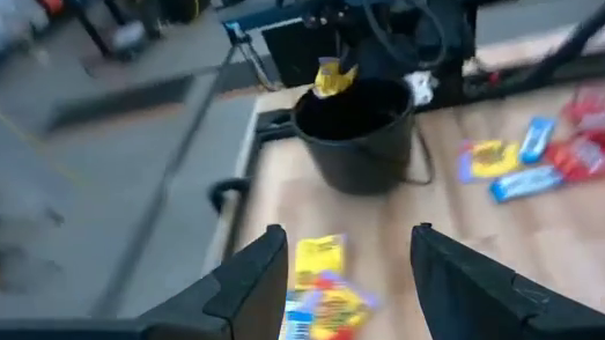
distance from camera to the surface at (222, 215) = 64 centimetres
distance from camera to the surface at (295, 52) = 134 centimetres
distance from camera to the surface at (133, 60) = 387 centimetres
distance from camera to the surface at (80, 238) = 210 centimetres
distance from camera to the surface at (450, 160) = 57 centimetres
